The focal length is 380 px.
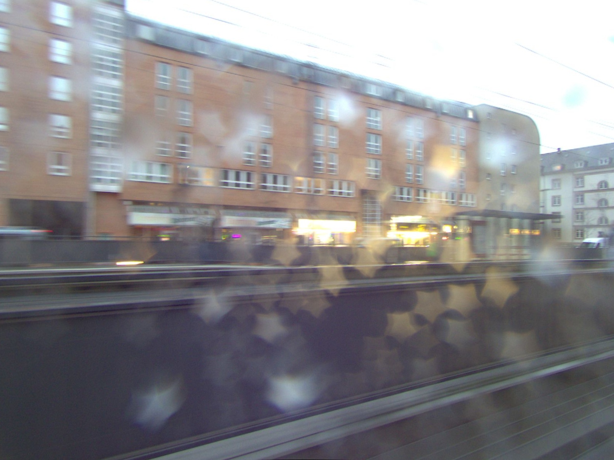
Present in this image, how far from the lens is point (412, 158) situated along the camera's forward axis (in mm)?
46375

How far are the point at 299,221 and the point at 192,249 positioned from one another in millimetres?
24025

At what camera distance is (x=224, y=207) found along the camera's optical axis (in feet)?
115

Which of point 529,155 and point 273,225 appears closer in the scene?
point 273,225

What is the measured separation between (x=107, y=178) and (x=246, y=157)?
12901 millimetres

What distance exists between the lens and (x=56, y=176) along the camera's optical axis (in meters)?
28.6

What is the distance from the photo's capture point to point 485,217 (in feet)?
72.4

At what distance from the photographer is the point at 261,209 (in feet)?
121

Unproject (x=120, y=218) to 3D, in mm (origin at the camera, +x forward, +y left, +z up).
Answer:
(31335, 15494, 926)

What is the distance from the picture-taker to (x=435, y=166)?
48.2 m

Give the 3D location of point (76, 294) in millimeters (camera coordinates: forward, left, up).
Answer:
(9309, 5688, -1536)

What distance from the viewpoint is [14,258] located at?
10.7 m

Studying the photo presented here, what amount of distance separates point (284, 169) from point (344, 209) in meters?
8.69

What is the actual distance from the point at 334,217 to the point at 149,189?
721 inches

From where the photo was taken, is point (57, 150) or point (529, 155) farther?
point (529, 155)

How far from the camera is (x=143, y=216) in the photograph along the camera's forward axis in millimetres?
31088

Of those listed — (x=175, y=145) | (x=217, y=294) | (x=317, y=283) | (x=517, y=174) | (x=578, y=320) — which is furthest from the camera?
(x=517, y=174)

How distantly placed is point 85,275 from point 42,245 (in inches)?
145

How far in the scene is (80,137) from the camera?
1156 inches

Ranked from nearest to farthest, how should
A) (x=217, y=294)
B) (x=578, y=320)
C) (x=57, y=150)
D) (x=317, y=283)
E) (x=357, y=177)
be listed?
(x=578, y=320) → (x=217, y=294) → (x=317, y=283) → (x=57, y=150) → (x=357, y=177)

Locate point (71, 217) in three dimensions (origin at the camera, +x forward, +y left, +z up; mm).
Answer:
(42961, 26867, 1396)

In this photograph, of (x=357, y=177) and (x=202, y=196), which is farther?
(x=357, y=177)

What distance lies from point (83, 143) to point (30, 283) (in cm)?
2443
